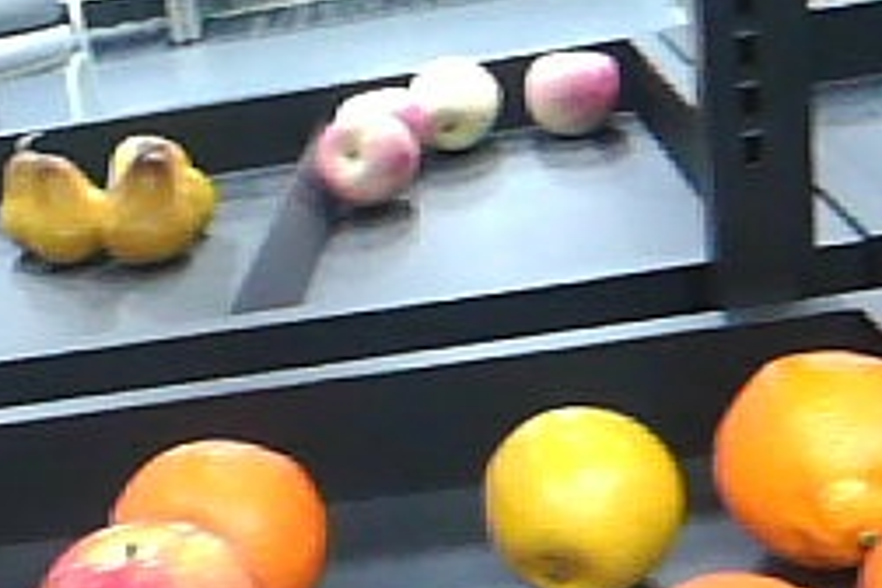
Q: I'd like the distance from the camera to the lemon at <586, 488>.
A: Around 72.7 cm.
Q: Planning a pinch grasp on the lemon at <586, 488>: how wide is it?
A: My estimate is 8.4 cm.
